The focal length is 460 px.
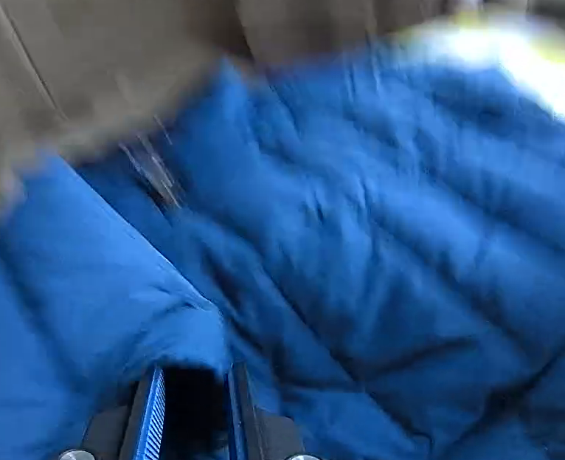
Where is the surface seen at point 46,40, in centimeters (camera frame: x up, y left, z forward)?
(43.1, 49.5, 84.2)

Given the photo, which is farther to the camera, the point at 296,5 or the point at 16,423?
the point at 296,5

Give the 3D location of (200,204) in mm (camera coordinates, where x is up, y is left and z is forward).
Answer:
(15, 48, 266)

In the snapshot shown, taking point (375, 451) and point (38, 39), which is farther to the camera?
point (38, 39)

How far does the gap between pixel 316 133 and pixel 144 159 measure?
0.118 m

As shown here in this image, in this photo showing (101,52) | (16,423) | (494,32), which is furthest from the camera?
(101,52)

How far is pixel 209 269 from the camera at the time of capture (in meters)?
0.234

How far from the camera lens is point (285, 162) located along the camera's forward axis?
27.7 centimetres

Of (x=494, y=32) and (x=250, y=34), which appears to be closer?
(x=494, y=32)

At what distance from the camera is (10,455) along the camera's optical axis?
133 millimetres

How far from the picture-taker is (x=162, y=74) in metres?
0.890

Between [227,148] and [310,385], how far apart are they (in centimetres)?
16.3

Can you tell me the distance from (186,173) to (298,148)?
7.2 cm

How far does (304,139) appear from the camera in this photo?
0.945 ft

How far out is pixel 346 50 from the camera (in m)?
0.802

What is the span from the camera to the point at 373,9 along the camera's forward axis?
653mm

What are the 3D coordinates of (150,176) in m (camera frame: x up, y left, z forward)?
(0.036, 0.086, 0.289)

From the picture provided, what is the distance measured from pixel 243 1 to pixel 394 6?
1.034ft

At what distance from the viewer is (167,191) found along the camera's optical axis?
0.917 feet

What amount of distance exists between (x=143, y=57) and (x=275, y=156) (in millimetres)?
851

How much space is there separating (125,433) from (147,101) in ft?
2.674

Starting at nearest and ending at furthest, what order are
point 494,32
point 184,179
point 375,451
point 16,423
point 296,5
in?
point 16,423 < point 375,451 < point 184,179 < point 494,32 < point 296,5

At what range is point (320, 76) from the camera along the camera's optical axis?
34.3cm
